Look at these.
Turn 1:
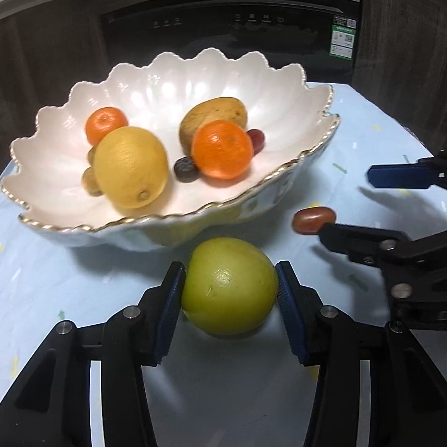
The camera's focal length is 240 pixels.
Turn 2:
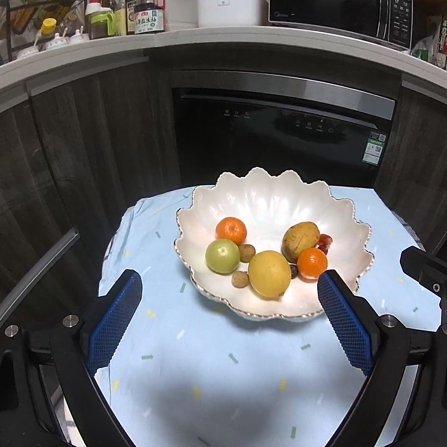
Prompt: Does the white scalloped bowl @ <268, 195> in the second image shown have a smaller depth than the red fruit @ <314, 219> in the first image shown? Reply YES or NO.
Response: NO.

